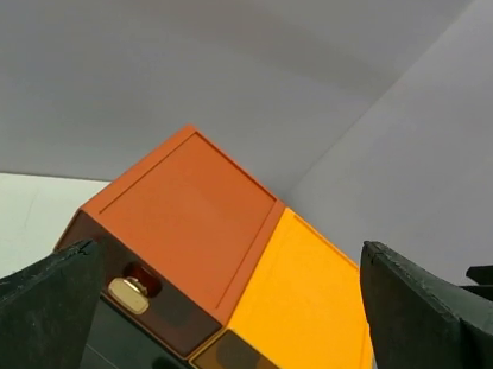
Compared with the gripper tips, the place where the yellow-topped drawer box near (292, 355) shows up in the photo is lower.
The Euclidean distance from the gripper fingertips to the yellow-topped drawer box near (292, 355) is 0.318 meters.
